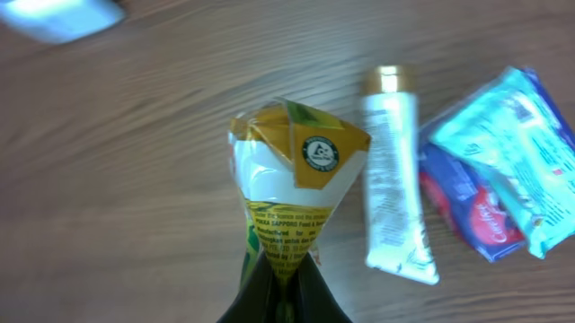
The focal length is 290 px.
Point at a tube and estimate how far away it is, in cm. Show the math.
Position in the image: (400, 256)
Endpoints: (377, 68), (403, 275)
Apparent size = √((403 − 377)² + (275 − 68)²) = 209 px
Real size ≈ 20.3 cm
Distance = focal length × real size ÷ apparent size = 290 × 20.3 ÷ 209 = 28.2 cm
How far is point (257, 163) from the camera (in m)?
0.080
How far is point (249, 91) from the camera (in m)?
0.329
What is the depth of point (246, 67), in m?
0.326
